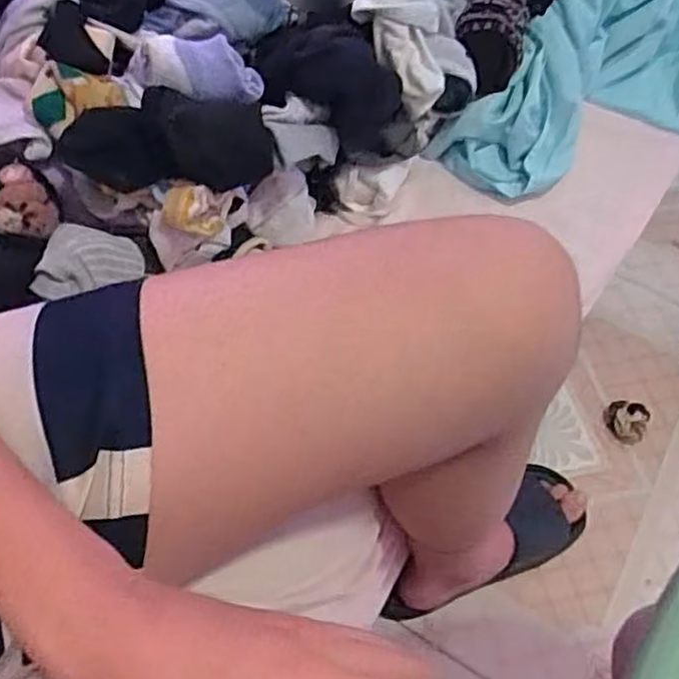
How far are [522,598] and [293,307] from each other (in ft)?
1.982

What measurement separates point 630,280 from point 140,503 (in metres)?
0.915

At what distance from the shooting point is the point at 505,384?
1.150ft

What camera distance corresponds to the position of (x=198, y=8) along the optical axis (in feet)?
1.794

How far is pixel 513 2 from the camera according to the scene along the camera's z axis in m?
0.571

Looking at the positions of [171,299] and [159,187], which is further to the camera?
[159,187]

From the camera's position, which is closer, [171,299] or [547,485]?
[171,299]

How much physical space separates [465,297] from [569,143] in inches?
14.77

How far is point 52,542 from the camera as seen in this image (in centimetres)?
27.2

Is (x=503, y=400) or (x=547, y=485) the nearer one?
(x=503, y=400)

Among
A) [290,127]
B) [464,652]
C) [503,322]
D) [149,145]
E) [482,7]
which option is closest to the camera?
[503,322]

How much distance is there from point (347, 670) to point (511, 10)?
0.514 meters

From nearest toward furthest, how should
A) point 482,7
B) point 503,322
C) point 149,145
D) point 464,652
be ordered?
point 503,322
point 149,145
point 482,7
point 464,652

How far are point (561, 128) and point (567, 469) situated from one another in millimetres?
456

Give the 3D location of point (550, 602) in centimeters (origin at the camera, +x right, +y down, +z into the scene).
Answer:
(23.6, 29.4, 80.0)

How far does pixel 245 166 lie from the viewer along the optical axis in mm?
483

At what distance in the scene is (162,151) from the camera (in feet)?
1.548

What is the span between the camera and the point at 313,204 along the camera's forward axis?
0.577 metres

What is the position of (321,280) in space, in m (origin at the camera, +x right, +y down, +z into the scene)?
(-0.009, -0.029, 0.340)

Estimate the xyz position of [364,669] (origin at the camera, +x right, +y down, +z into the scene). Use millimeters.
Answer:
(9, 125, 269)

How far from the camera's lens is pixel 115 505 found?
1.071ft

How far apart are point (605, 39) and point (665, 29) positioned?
0.268ft

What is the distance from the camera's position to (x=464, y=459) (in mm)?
444
